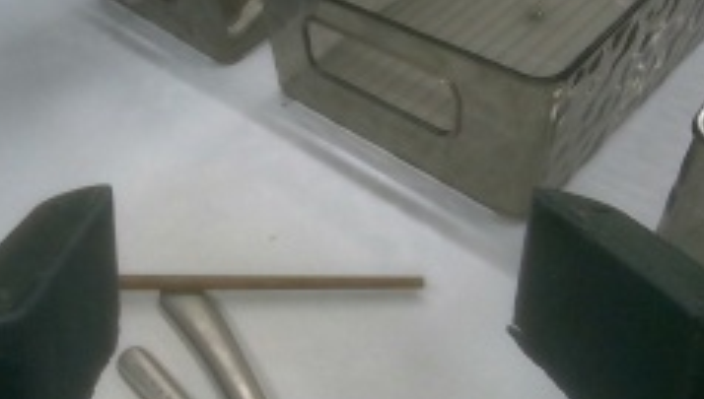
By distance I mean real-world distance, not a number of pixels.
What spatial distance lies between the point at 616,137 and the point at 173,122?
0.216m

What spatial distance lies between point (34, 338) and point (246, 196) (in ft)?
0.771

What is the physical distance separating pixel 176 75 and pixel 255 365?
0.194 m

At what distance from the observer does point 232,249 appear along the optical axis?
27.9 centimetres

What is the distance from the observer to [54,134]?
1.111ft

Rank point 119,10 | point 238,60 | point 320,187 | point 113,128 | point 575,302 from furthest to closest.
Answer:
point 119,10 > point 238,60 > point 113,128 > point 320,187 > point 575,302

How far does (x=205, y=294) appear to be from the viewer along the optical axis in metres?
0.264

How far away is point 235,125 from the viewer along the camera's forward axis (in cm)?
33.1

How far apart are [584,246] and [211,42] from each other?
0.305 metres

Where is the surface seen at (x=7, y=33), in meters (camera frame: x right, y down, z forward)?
(-0.237, -0.114, 0.410)

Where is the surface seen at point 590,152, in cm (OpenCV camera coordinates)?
(10.0, -2.0, 29.0)

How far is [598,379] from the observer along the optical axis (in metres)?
0.088

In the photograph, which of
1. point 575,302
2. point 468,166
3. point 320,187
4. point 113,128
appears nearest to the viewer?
point 575,302

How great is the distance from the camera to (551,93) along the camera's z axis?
0.224 metres

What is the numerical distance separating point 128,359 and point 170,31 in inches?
8.73

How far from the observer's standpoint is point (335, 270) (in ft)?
0.882

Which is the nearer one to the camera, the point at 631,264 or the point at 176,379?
the point at 631,264

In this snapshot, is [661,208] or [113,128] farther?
[113,128]

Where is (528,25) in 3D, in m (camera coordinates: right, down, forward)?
(0.093, -0.095, 0.362)

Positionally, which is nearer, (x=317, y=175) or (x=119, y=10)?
(x=317, y=175)

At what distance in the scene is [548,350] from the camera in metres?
0.098

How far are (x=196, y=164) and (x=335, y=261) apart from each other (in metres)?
0.094

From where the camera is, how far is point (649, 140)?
30.3 centimetres
